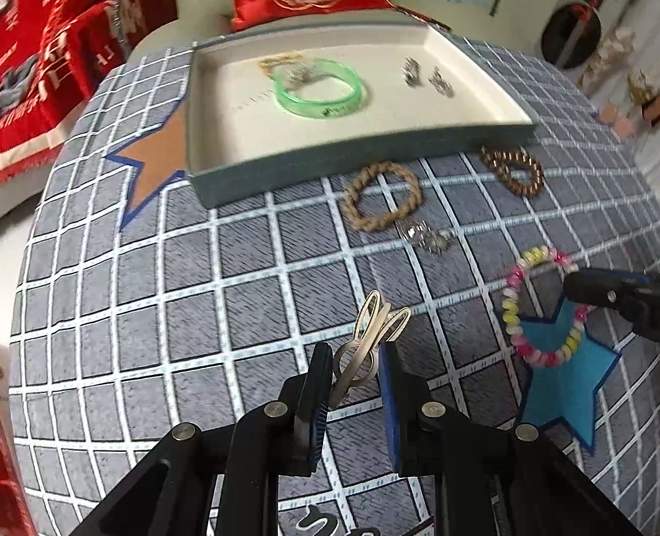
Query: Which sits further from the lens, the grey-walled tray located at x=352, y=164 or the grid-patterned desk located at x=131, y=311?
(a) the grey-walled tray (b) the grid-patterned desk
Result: a
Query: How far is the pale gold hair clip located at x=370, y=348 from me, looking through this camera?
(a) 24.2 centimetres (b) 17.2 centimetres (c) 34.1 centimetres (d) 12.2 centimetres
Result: d
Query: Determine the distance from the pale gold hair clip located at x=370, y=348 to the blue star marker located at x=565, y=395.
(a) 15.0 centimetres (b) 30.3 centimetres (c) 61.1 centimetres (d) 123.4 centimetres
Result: a
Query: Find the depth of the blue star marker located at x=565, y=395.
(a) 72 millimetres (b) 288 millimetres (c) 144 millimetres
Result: c
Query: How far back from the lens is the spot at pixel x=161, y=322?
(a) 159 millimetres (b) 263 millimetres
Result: a
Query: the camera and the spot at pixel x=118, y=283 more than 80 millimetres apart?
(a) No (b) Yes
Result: b
